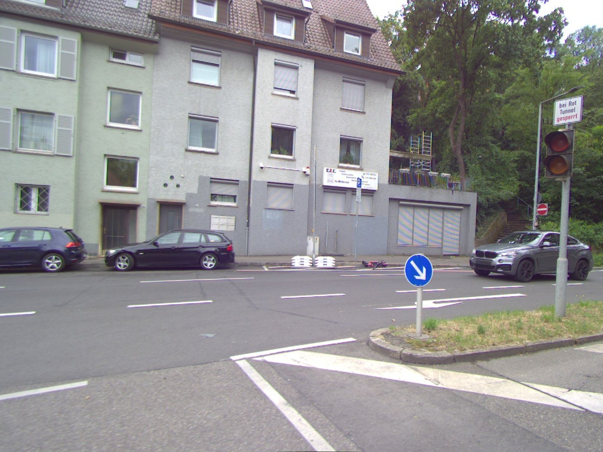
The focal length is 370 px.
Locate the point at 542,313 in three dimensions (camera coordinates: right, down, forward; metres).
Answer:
(3.95, 1.38, 5.88)

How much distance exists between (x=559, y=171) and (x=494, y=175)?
23069mm

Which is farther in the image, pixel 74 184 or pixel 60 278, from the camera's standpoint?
pixel 74 184

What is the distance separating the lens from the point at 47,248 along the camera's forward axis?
12464mm

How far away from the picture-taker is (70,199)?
15858mm

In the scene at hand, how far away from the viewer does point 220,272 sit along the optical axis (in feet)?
39.2

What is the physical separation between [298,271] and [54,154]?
11190 mm

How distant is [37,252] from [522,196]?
31442 millimetres

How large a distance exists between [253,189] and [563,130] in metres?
13.8

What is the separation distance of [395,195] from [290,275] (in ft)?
37.3

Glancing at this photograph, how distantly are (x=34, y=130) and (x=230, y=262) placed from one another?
31.2 feet

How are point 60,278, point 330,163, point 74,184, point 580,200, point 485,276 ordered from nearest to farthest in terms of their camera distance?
point 60,278 → point 485,276 → point 74,184 → point 330,163 → point 580,200

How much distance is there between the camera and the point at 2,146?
1512 centimetres

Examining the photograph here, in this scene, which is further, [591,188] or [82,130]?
[591,188]

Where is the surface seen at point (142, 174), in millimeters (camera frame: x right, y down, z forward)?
(-7048, -2208, 16972)

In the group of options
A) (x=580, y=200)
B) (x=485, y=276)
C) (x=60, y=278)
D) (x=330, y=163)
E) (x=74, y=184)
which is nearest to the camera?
(x=60, y=278)

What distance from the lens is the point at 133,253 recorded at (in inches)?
512

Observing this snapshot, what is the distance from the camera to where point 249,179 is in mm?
18153

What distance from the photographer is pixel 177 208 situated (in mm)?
17630

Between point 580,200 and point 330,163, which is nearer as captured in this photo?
point 330,163

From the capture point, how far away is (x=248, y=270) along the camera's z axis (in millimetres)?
12865

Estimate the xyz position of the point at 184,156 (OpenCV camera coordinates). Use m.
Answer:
(-5.38, -3.10, 17.49)

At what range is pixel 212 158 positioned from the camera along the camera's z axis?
58.5ft
